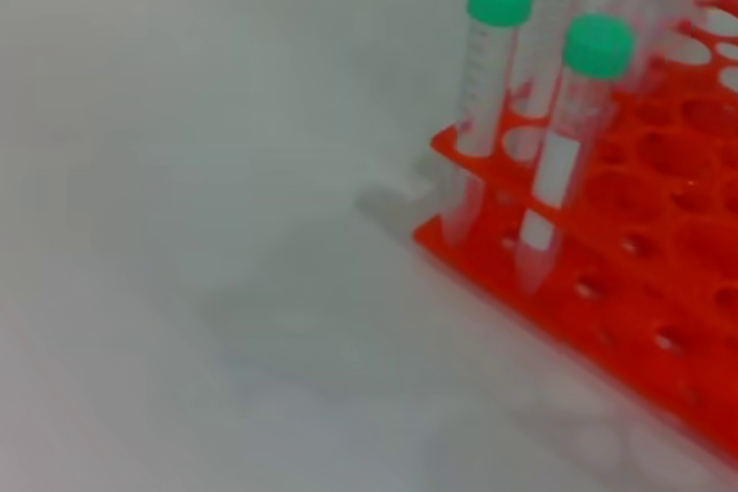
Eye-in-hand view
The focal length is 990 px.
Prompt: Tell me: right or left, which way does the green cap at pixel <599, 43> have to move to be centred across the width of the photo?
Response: Left.

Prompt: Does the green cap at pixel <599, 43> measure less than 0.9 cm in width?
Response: No.

